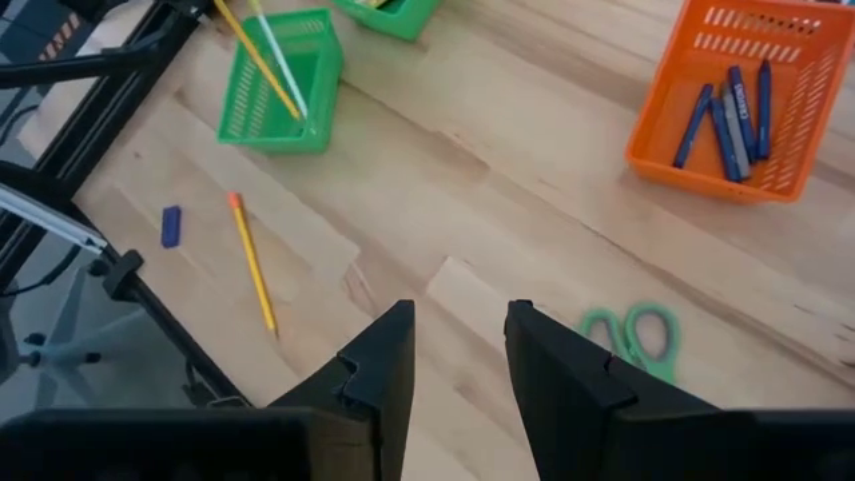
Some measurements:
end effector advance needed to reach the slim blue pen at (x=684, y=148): 10.7 in
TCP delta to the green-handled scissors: Right by 6.0 in, down by 5.6 in, forward by 7.8 in
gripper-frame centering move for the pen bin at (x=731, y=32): Right by 9.5 in, up by 3.7 in
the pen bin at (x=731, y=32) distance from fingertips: 15.5 in
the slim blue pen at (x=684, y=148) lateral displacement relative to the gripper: Right by 8.2 in
